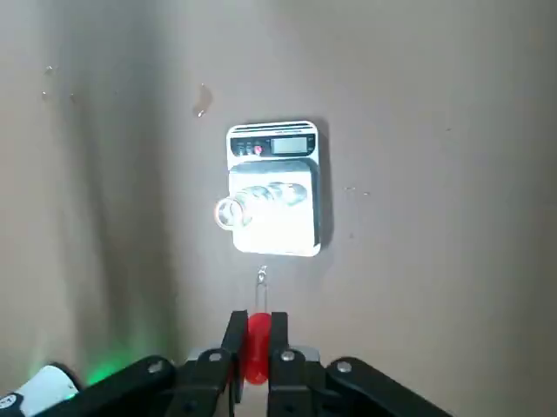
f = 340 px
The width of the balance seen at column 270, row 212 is 6 inches.
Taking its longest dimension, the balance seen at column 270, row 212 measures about 8 inches.
